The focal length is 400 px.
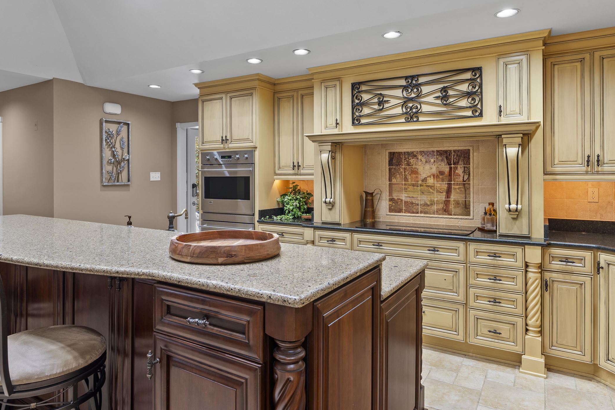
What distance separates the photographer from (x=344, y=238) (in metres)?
3.77

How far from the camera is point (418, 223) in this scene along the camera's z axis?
156 inches

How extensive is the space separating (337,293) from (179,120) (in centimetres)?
519

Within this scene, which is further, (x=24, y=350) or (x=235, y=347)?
(x=24, y=350)

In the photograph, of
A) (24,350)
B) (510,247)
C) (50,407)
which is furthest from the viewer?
(510,247)

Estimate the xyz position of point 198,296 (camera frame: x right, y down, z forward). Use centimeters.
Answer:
(-34, 28, 128)

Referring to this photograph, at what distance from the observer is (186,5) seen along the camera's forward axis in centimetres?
311

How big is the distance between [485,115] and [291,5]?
172 centimetres

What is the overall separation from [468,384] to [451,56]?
2.47 meters

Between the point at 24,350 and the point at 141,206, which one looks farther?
the point at 141,206

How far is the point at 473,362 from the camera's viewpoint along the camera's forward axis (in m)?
3.28

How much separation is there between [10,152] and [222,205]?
295 cm

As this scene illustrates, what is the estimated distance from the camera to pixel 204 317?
4.21 ft

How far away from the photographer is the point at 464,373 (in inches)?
123

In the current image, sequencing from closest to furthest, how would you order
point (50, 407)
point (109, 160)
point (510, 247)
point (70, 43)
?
1. point (50, 407)
2. point (510, 247)
3. point (70, 43)
4. point (109, 160)

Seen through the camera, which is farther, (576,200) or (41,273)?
(576,200)

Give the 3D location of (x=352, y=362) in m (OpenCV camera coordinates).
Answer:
(0.15, 0.54, 1.45)

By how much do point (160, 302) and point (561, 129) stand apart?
3.12m

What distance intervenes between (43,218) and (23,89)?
275 centimetres

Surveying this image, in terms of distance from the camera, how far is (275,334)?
3.76ft

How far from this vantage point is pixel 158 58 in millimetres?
3825

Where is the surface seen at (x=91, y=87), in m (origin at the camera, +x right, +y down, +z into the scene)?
(-2.73, -1.48, 4.83)

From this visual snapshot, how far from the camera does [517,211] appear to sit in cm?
311
